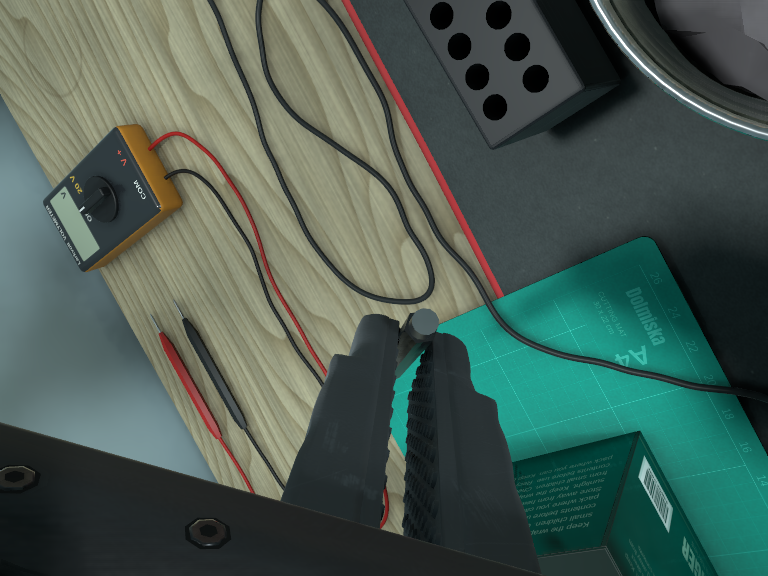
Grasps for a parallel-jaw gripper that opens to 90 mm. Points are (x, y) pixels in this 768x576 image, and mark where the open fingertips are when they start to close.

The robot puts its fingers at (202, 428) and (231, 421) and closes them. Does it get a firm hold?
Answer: Yes

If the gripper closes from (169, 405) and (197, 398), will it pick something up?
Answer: No

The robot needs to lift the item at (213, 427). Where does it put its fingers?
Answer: [[177, 389], [208, 373]]

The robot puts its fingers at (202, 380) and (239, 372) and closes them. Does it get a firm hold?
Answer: Yes

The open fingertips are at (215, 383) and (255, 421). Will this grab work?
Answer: No

